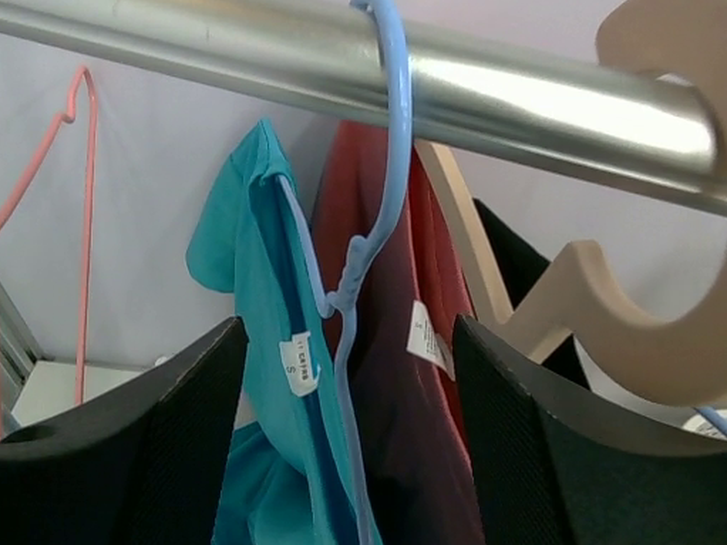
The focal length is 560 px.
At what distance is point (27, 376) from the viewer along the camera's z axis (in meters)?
0.630

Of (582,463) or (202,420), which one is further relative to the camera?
(202,420)

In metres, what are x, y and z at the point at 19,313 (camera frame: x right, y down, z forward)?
(-0.366, 0.043, 0.585)

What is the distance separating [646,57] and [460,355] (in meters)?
0.081

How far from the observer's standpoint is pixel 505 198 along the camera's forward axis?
0.429 meters

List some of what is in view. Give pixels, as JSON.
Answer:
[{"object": "teal t-shirt", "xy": [251, 272]}]

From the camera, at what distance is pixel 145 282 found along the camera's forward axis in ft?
1.751

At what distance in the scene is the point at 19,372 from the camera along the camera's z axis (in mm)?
626

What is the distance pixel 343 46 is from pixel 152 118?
0.334 m

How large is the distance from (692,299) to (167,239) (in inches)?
18.75

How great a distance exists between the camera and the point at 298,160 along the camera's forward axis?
1.341 ft

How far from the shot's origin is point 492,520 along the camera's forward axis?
11.4cm

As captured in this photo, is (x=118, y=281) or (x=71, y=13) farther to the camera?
(x=118, y=281)

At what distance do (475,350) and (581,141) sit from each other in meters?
0.053

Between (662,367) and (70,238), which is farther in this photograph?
(70,238)

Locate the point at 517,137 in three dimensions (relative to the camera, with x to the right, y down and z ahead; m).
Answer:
(0.026, -0.023, 0.095)

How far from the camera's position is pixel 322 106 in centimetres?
10.0

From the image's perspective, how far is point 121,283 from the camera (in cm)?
53.8
